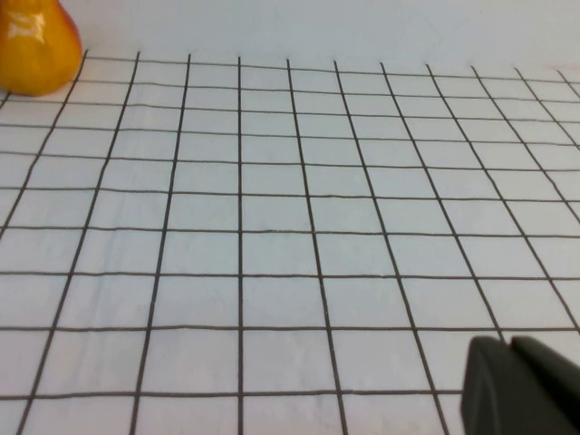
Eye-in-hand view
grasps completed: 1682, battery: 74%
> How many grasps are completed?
1682 grasps
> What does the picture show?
A white surface with a dark grid of lines, a rounded orange-yellow object at the top left, and part of a dark gripper at the bottom right.
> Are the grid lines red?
No, they're black.
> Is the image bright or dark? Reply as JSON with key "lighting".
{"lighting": "bright"}
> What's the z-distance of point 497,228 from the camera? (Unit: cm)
The camera is 39.1cm from point 497,228.
